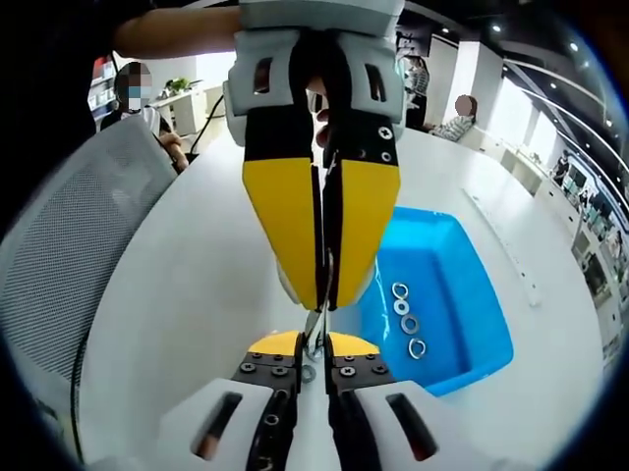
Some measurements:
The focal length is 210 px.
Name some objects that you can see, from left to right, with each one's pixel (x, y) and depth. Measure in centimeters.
1. metal washer: [309, 374], 13.1 cm
2. metal washer: [401, 307], 17.2 cm
3. blue plastic tray: [463, 339], 14.4 cm

